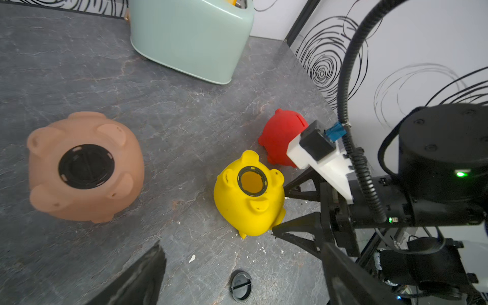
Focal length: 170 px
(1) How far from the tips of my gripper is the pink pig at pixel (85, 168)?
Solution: about 7.2 inches
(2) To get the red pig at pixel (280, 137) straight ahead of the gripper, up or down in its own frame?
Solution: down
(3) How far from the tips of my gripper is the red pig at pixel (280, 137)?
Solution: about 10.9 inches
